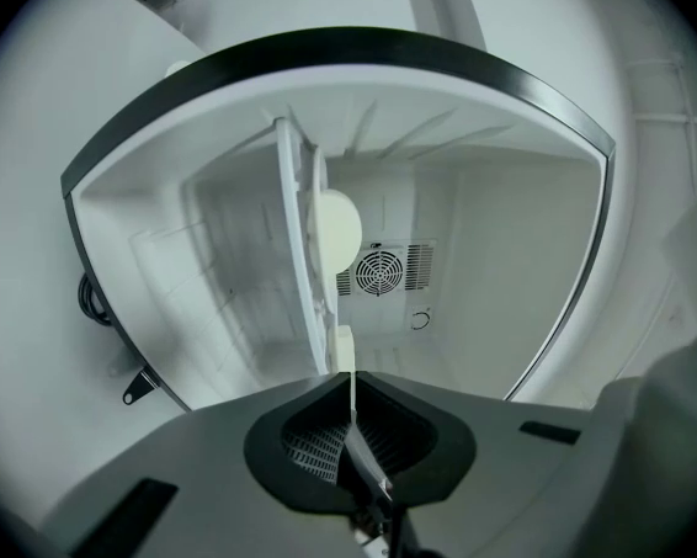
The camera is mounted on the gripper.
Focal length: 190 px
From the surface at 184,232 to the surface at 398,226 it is 11.8 inches.
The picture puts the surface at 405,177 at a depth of 9.9 inches.
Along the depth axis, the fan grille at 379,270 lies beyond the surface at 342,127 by 8.0 inches.
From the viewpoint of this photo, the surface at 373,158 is 8.0 inches away.
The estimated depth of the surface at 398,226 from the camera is 11.3 inches.
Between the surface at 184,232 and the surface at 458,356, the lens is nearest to the surface at 184,232.
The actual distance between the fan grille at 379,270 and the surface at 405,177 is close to 5.9 inches.
